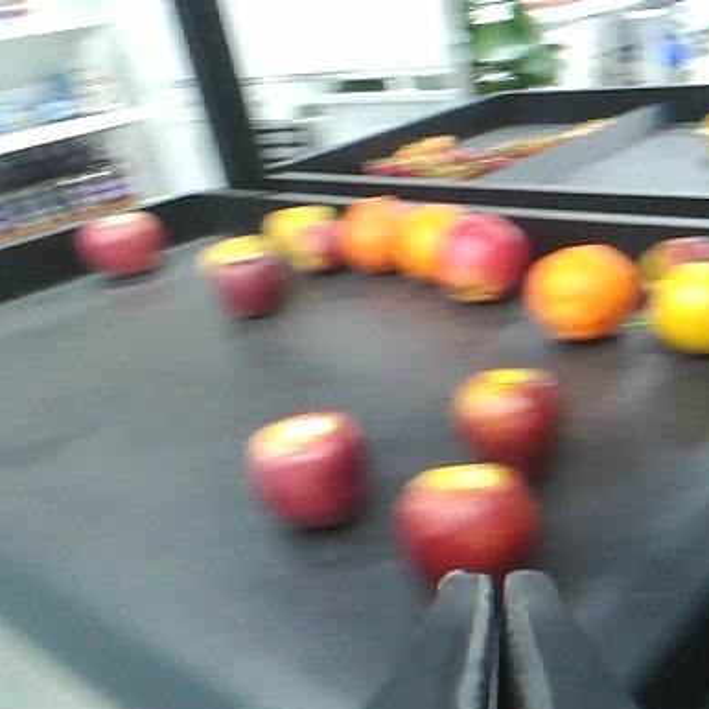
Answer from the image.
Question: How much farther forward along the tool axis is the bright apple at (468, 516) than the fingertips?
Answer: 35.9 cm

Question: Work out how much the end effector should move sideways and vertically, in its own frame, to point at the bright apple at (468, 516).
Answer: 1.0 cm to the left, 16.8 cm down

